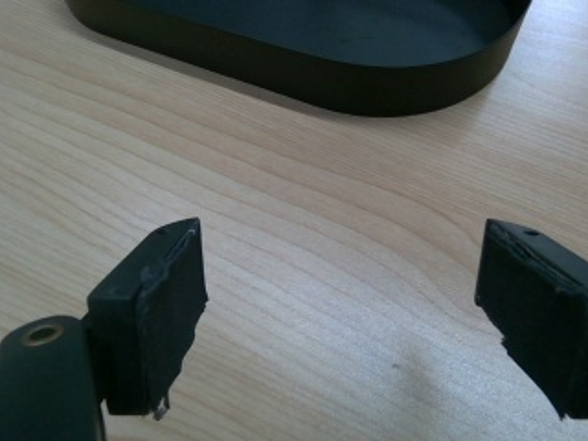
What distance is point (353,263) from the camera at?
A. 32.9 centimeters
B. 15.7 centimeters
B.
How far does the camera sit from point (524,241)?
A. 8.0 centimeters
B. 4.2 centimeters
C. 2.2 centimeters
A.
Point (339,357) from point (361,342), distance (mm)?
9 millimeters
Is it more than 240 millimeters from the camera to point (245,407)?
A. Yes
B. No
B.
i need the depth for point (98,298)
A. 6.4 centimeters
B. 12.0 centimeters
A.
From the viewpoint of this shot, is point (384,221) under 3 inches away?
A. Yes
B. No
B.
